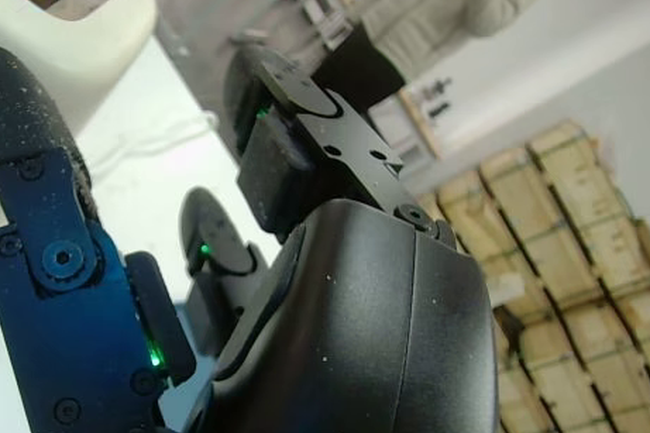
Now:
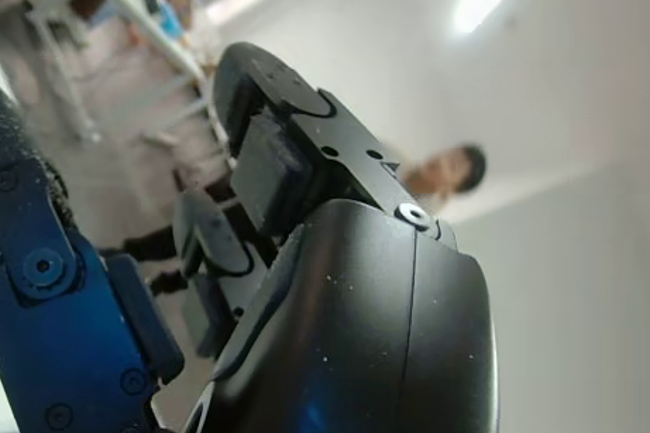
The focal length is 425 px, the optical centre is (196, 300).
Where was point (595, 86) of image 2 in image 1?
out of view
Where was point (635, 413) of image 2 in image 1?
out of view
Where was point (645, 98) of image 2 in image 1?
out of view
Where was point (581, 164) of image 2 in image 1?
out of view
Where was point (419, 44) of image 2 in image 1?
out of view
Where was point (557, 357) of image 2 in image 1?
out of view
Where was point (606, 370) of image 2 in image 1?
out of view
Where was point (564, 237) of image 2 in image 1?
out of view
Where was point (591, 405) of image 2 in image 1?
out of view
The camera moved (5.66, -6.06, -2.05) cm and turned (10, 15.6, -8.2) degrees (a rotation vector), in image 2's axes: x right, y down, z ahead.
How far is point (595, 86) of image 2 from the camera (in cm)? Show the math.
Same point in image 1: out of view, so can't triangulate
Depth ~ 260.3 cm
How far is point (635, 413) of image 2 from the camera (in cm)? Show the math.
Same point in image 1: out of view, so can't triangulate
Depth ~ 269.7 cm
